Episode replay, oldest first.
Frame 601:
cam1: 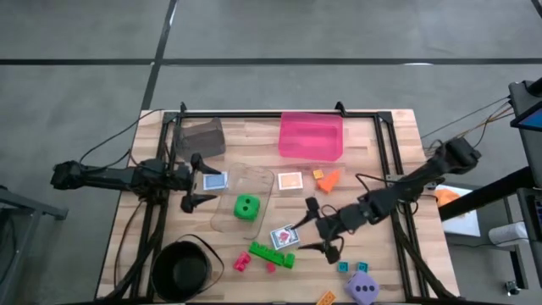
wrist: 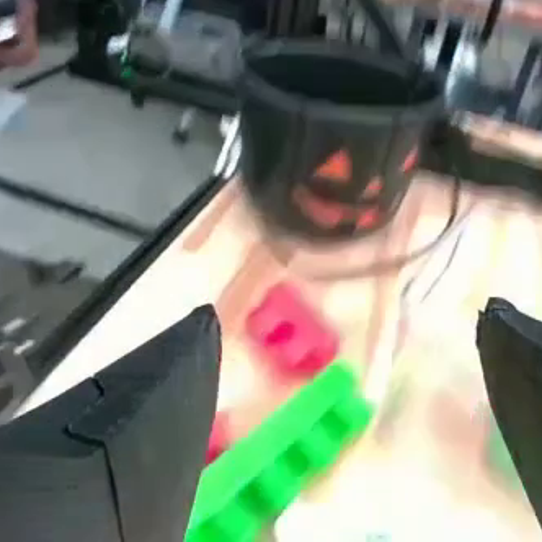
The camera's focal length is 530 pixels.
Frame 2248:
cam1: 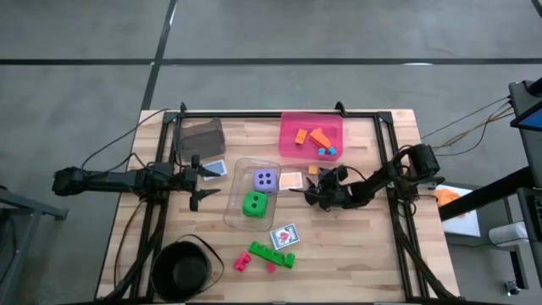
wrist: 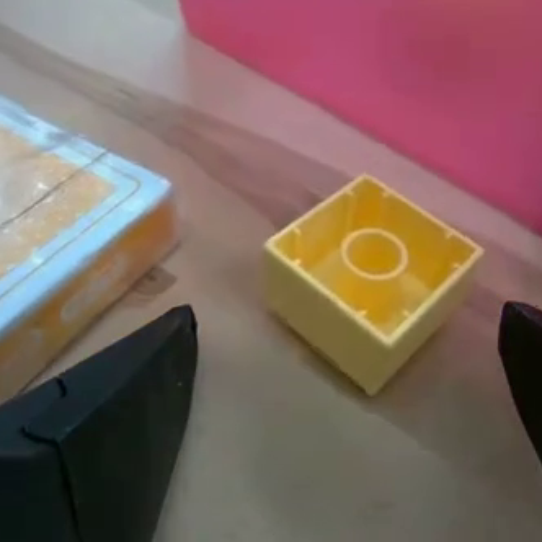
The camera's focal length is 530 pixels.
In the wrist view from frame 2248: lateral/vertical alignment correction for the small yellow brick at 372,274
0.003 meters right, 0.008 meters up.
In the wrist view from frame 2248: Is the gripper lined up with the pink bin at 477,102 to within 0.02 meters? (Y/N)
N.
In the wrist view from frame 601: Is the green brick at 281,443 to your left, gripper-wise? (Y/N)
Y.
